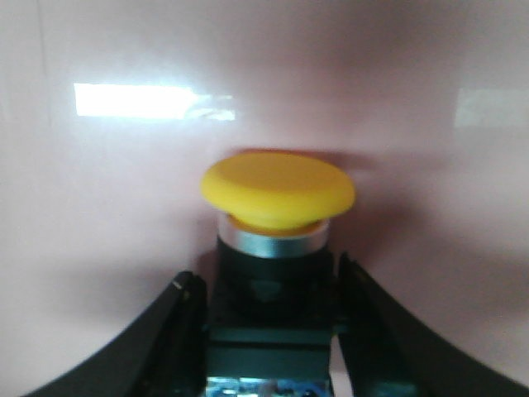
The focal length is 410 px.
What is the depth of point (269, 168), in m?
0.11
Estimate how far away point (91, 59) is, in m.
0.12
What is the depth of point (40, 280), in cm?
13.3
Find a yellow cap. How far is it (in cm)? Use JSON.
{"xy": [273, 190], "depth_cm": 9.5}
